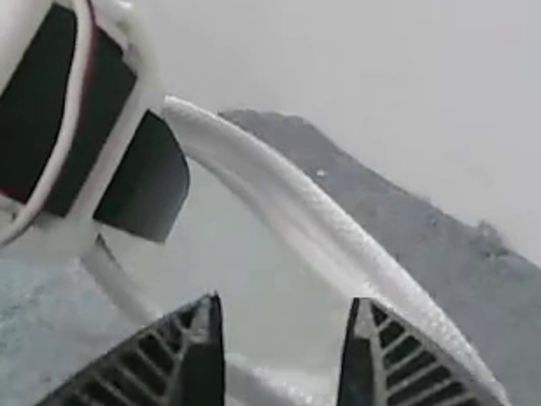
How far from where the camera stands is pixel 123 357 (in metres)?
0.108

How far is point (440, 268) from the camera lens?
55.0cm

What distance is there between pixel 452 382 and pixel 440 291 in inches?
16.95

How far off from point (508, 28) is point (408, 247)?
18.0 centimetres

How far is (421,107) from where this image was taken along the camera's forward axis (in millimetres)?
659

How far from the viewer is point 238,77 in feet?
2.929

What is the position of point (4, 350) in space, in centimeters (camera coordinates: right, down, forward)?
(-13.7, 7.6, 41.7)

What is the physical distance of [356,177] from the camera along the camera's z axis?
2.233 feet

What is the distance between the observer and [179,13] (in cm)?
99.3

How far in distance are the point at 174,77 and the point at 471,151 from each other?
20.09 inches

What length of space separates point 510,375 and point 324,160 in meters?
0.309

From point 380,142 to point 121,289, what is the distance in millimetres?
534

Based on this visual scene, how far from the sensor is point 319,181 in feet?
2.190

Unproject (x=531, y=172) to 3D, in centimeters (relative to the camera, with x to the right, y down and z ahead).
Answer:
(19.1, -2.2, 57.4)

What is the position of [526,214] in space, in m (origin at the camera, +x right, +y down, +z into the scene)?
(0.190, 0.008, 0.582)

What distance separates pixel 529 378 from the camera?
0.447 meters

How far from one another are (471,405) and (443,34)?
1.863 feet

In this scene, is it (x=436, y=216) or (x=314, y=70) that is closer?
(x=436, y=216)

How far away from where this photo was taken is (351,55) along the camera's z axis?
2.383 ft

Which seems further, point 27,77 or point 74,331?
point 74,331

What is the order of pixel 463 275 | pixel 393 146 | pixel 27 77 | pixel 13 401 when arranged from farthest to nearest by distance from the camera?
1. pixel 393 146
2. pixel 463 275
3. pixel 13 401
4. pixel 27 77

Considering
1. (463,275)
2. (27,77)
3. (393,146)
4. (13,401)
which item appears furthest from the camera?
(393,146)
